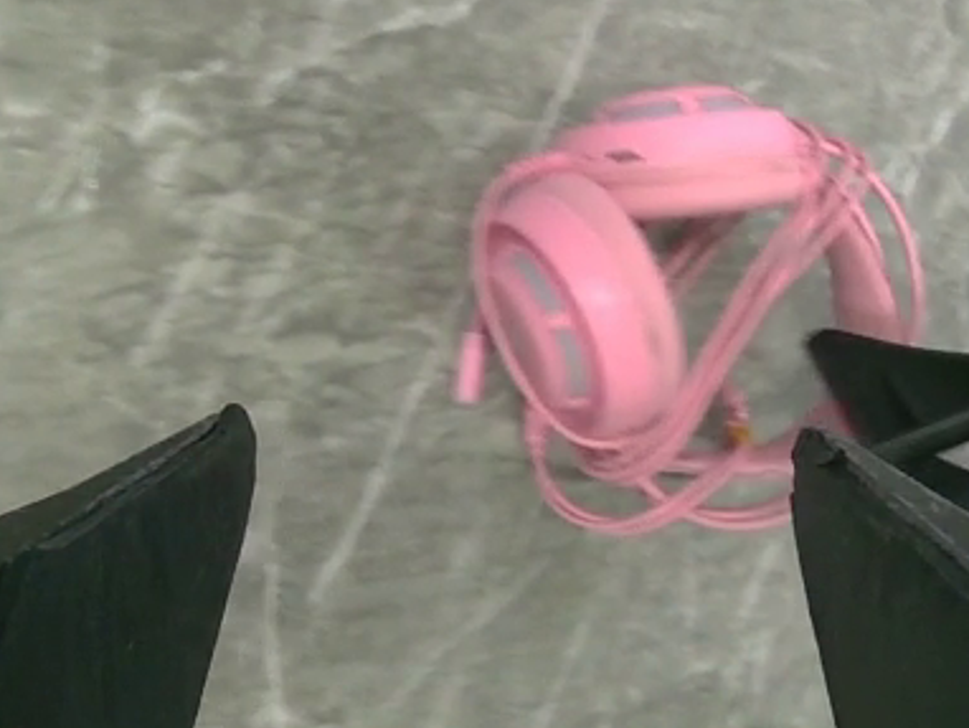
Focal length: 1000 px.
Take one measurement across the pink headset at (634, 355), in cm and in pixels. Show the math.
Real size ≈ 19.4 cm
Edge pixels: (541, 485), (801, 125)
Size in the image = √((801 − 541)² + (485 − 125)²) = 444 px
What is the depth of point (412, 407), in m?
0.42
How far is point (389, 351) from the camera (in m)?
0.42
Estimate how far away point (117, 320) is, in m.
0.37
